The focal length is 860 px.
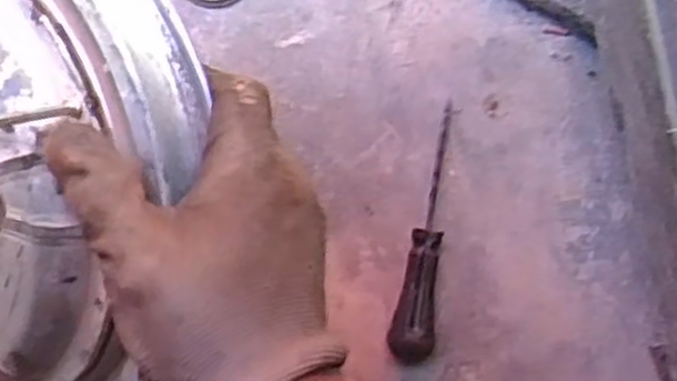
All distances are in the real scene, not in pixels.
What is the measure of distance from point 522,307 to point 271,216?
9.95 inches

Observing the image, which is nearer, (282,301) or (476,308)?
(282,301)

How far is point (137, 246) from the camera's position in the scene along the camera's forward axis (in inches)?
12.08

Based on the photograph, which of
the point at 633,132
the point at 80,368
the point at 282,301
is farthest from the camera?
the point at 633,132

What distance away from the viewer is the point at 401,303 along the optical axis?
511mm

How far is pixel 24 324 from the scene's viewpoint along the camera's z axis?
357 millimetres

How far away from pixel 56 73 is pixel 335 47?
0.219m

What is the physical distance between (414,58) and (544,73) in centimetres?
7.8

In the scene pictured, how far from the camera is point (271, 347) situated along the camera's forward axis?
0.315 m

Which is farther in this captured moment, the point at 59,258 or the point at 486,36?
the point at 486,36

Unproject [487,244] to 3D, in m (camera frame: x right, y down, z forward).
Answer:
(0.090, 0.033, 0.526)

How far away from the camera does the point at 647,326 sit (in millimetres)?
530

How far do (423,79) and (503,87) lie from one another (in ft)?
0.158

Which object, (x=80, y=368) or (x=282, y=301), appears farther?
(x=80, y=368)

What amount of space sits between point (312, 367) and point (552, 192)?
0.257m

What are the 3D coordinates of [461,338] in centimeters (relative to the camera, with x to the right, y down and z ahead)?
(7.4, 9.0, 52.9)

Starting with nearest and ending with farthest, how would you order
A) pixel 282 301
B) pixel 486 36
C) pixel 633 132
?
pixel 282 301, pixel 633 132, pixel 486 36

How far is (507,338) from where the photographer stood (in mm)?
529

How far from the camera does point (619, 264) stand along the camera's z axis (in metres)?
0.528

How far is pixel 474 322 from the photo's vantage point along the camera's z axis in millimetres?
529

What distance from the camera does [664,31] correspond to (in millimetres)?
415

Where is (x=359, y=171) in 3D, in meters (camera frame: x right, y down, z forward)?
(0.012, -0.011, 0.521)

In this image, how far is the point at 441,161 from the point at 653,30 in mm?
151
